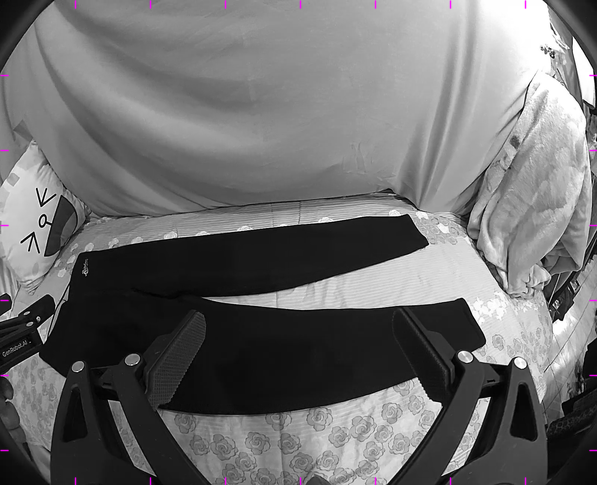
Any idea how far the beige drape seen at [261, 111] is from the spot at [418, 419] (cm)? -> 52.9 cm
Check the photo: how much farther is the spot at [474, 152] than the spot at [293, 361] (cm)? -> 10.7 cm
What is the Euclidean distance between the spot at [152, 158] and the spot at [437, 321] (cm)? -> 61.2 cm
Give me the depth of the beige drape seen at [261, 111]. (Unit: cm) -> 32.5 cm
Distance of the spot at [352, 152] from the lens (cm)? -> 41.3 cm
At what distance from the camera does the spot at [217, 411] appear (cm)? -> 23.2 cm
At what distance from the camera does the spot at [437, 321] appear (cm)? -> 33.4 cm
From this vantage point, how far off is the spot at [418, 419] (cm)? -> 21.7 cm
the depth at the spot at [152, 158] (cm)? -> 35.8 cm
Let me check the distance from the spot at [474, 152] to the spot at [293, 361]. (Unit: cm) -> 59.9 cm
